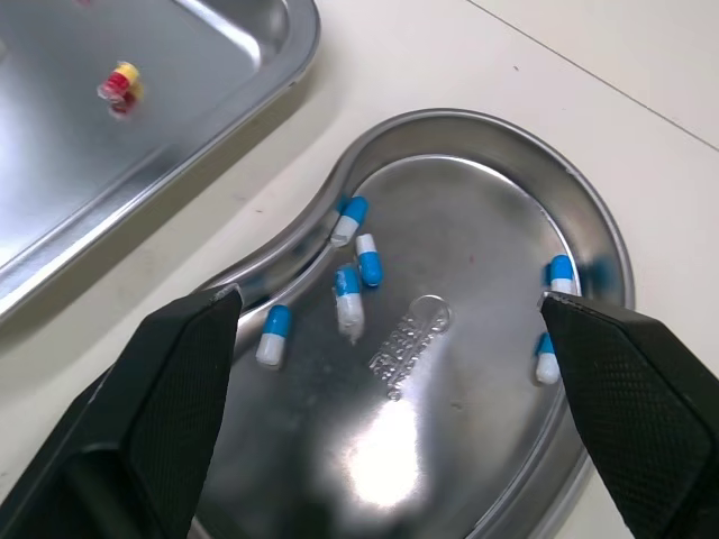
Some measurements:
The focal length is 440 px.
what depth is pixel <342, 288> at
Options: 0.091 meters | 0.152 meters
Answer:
0.152 meters
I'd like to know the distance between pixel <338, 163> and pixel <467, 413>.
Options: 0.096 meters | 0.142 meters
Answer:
0.096 meters
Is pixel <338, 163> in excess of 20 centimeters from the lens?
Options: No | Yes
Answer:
No
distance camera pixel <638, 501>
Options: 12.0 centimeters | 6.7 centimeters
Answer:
6.7 centimeters
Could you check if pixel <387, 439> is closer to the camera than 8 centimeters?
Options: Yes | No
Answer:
No
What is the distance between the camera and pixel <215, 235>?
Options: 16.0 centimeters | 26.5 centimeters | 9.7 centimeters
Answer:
16.0 centimeters
